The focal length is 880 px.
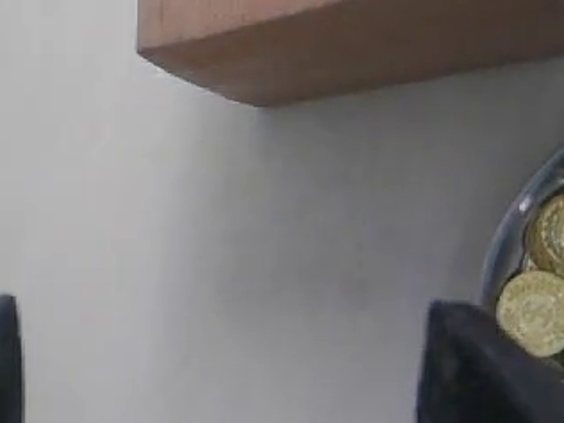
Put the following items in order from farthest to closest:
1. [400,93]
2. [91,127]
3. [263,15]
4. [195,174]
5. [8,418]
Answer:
1. [91,127]
2. [195,174]
3. [400,93]
4. [263,15]
5. [8,418]

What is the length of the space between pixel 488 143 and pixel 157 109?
213 mm

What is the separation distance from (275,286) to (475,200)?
11.6cm

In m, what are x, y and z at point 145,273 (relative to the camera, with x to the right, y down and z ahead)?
(-0.081, 0.037, 0.519)

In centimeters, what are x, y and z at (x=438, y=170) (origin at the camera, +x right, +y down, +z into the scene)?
(7.4, -2.0, 42.4)

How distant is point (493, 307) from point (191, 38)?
6.82 inches

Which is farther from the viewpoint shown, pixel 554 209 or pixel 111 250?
pixel 111 250

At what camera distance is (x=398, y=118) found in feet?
1.440

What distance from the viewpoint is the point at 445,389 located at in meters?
0.112

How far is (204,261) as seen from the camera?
1.624 feet

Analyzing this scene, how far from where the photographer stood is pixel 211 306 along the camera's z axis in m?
0.488

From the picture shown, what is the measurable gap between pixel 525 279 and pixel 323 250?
0.108 m

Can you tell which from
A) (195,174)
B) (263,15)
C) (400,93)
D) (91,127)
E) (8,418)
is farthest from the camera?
(91,127)

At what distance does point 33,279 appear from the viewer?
0.573 meters

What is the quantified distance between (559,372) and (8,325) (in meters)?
0.303

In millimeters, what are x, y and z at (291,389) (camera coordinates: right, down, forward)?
(4, 88, 451)

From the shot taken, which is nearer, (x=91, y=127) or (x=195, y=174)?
(x=195, y=174)

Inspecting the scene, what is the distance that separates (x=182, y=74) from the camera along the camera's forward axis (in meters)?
0.419

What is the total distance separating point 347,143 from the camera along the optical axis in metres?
0.454

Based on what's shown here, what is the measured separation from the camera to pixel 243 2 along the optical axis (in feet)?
1.208

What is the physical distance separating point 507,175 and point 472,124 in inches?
1.20

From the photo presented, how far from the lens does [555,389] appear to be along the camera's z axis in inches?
3.84

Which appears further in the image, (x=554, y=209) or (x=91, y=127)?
(x=91, y=127)
